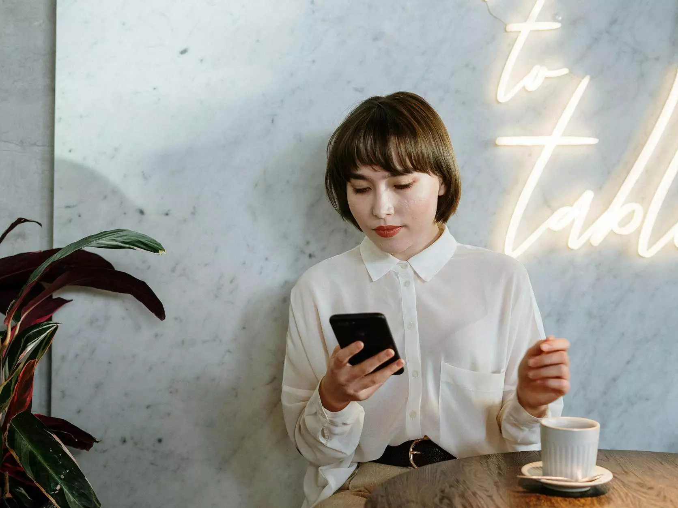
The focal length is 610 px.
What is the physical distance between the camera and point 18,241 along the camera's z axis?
59.2 inches

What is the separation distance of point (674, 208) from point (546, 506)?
111 centimetres

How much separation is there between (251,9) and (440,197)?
0.68 meters

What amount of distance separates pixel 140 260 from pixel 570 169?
113 cm

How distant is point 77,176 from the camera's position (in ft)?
4.90

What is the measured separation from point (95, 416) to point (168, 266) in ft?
1.35

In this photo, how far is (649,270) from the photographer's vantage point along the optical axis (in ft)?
5.32

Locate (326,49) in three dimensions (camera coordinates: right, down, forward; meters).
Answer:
(-0.03, -0.52, 1.56)

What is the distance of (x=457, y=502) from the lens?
2.67ft

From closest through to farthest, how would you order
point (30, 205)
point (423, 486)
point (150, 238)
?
point (423, 486) → point (150, 238) → point (30, 205)

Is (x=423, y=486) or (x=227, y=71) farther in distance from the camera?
(x=227, y=71)

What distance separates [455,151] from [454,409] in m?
0.66

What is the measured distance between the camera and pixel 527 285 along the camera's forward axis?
4.63 ft

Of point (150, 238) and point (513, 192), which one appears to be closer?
point (150, 238)

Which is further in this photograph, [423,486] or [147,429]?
[147,429]

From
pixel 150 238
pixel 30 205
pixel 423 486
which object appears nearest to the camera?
pixel 423 486

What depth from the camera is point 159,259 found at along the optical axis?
5.02ft

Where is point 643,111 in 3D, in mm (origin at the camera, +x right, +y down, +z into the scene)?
(791, -371, 1607)

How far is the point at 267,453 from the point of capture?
1576 millimetres

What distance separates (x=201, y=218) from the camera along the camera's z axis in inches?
60.7

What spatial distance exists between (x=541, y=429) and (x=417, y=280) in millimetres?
563

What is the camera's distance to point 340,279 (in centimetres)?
145

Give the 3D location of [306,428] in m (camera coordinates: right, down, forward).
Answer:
(-0.07, 0.38, 1.31)
